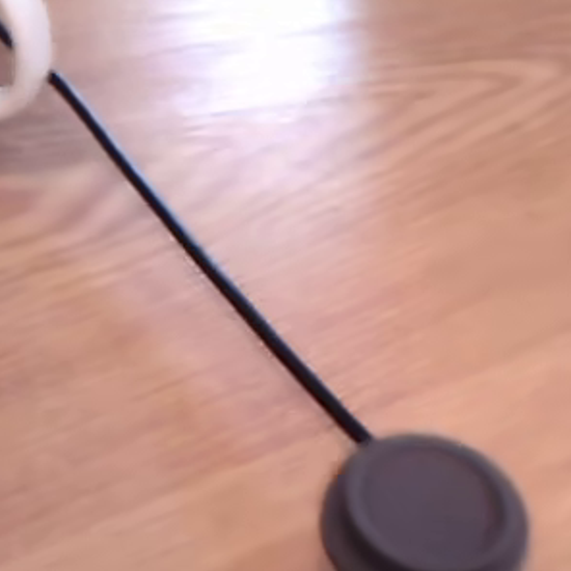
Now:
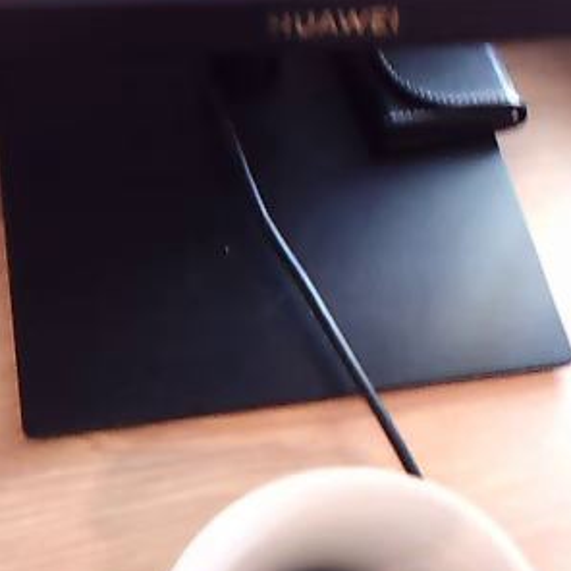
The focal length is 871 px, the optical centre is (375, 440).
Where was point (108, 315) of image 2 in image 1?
out of view
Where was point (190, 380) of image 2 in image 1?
out of view
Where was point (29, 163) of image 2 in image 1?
out of view
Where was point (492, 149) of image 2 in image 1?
out of view
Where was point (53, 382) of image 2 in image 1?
out of view
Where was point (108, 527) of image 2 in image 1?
out of view
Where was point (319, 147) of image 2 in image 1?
out of view
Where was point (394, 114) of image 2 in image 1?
out of view
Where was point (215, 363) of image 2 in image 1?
out of view
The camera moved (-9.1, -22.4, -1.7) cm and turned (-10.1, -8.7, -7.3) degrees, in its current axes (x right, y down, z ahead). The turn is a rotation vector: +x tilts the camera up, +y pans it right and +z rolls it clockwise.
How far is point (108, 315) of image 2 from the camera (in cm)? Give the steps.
In image 1: out of view, so can't triangulate
Depth by eye ≈ 31.4 cm
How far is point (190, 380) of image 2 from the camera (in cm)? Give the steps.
In image 1: out of view, so can't triangulate
Depth by eye ≈ 30.5 cm
